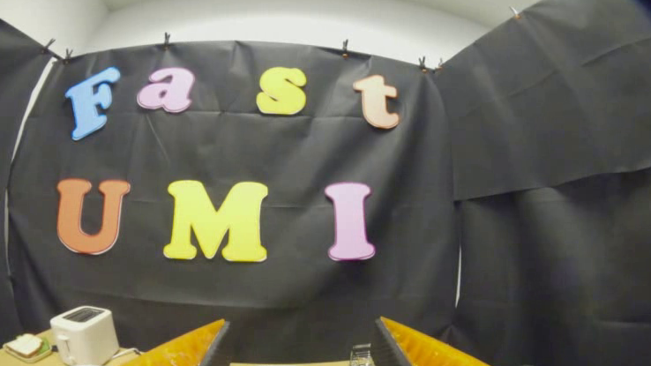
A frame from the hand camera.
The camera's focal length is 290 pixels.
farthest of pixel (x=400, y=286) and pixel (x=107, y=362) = pixel (x=400, y=286)
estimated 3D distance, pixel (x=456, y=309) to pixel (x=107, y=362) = 49.6 in
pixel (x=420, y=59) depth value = 57.3 in
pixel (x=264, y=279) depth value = 34.8 in
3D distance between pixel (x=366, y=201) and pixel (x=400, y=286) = 14.9 in
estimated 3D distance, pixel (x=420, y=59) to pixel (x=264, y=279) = 60.5 in
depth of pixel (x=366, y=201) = 40.3 in
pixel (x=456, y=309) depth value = 36.4 in
